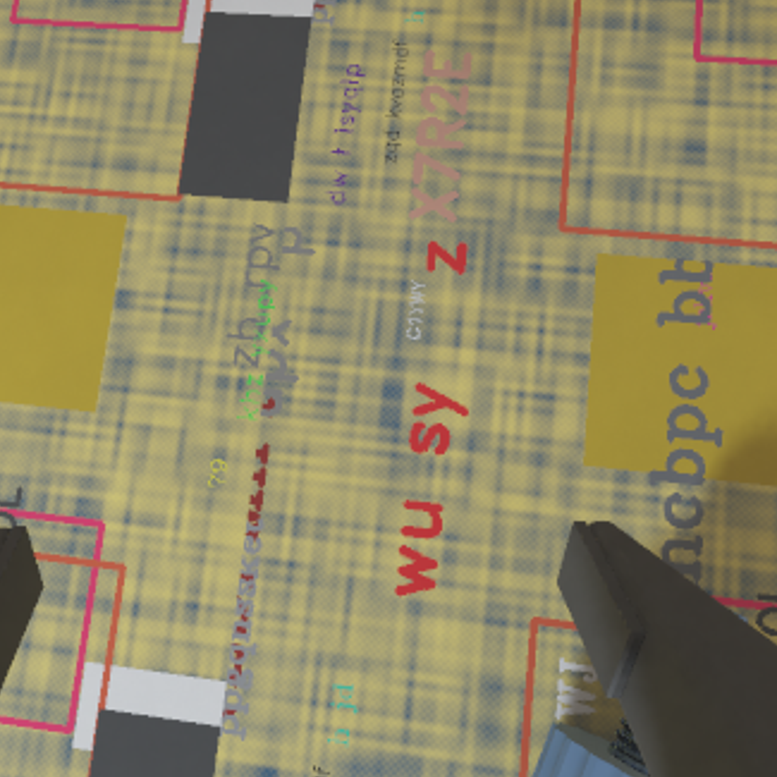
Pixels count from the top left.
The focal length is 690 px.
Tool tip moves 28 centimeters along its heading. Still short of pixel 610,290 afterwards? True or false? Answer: False
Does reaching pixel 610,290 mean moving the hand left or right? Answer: right
